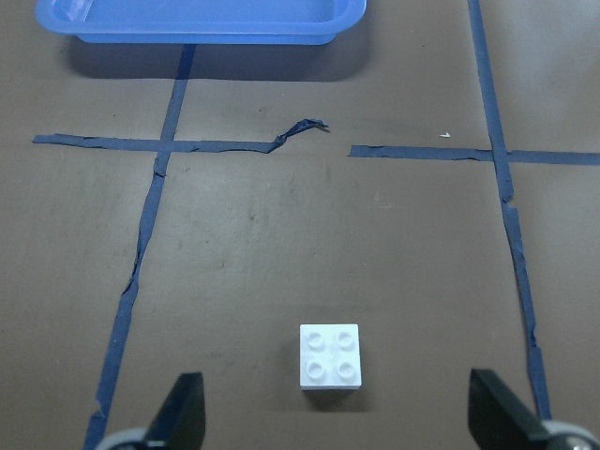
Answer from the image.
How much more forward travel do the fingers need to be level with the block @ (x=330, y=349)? About 69 mm
